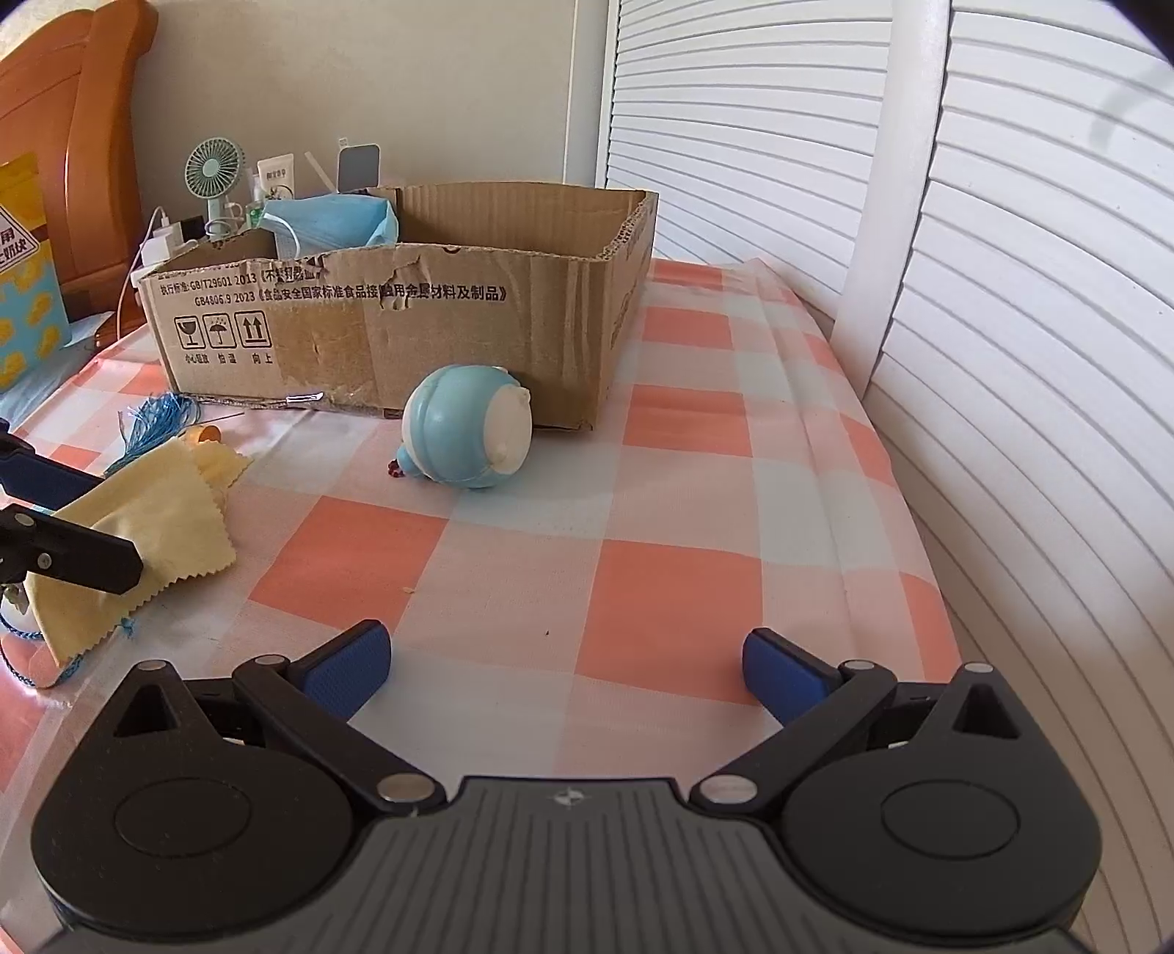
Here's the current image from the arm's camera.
From the viewpoint of this photo, the blue tassel seen at (165, 415) is 242 millimeters away.
Taking depth into account, the small fan seen at (213, 166) and the blue face mask seen at (323, 223) are 575 millimeters apart.
Measured point to point, the round blue-and-white toy seen at (467, 419) and the blue tassel seen at (165, 415) are 202 millimeters apart.
Edge to edge, the round blue-and-white toy spans 47 millimeters.
As the crow flies, the cardboard box seen at (523, 279) to the yellow cloth seen at (165, 501) is 157 millimeters.
